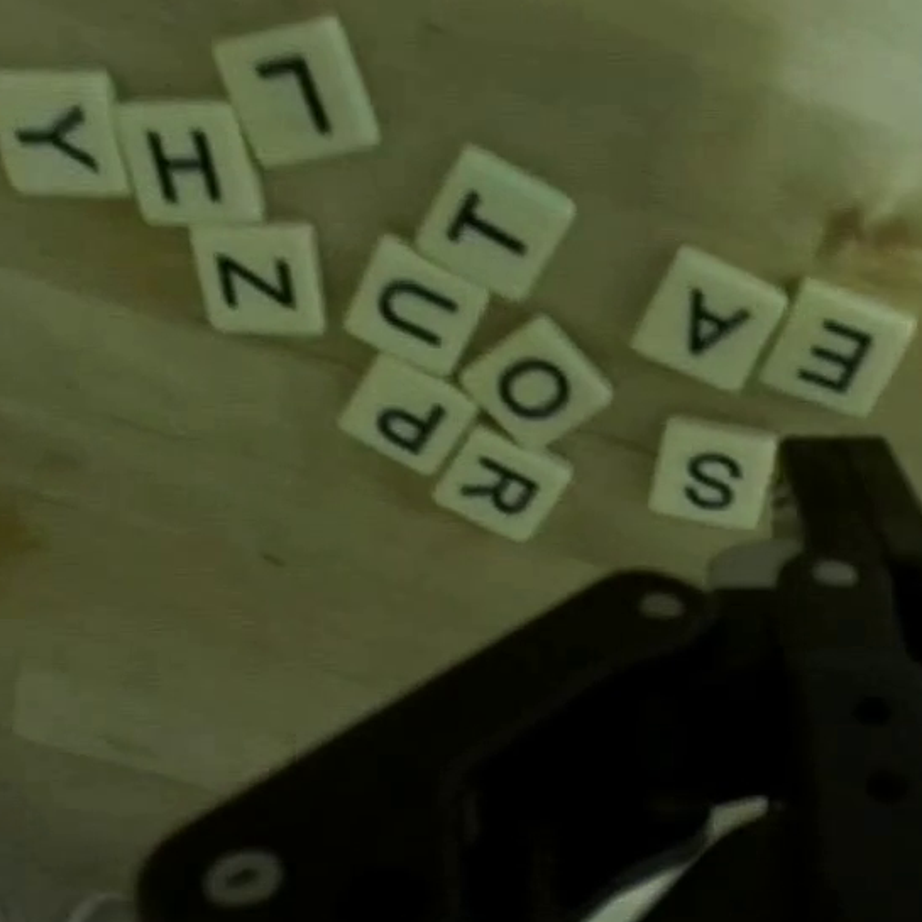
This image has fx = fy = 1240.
How wide must the gripper open to fit around the tile seen at (290, 70) in cm? Roughly is fine. Reply in plain English. Answer: My estimate is 2 cm.
